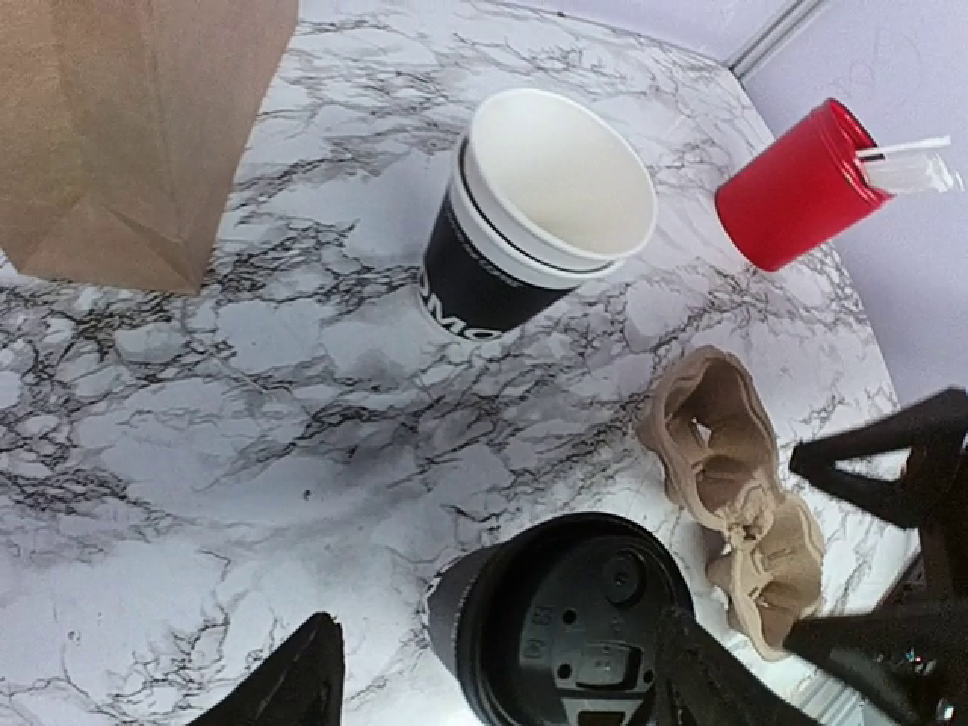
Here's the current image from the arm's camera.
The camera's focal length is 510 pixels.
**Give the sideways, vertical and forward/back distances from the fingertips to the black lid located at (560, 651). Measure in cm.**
Right: 1.8cm; down: 4.2cm; forward: 2.5cm.

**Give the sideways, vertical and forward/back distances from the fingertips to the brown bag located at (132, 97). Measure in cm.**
Left: 11.9cm; up: 11.8cm; forward: 8.5cm.

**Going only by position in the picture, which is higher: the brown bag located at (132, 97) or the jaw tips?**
The brown bag located at (132, 97).

